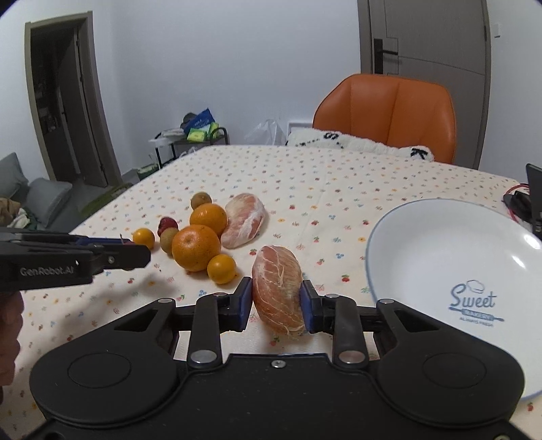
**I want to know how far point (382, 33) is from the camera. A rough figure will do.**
The camera is 1.11 meters from point (382, 33).

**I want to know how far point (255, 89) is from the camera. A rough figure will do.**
The camera is 1.62 meters from point (255, 89).

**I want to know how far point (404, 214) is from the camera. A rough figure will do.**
The camera is 0.21 meters from point (404, 214).

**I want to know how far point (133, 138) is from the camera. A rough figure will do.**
The camera is 2.24 meters from point (133, 138).

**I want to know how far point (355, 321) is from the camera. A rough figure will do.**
The camera is 0.08 meters from point (355, 321).

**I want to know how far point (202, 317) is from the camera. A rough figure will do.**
The camera is 0.08 meters from point (202, 317).

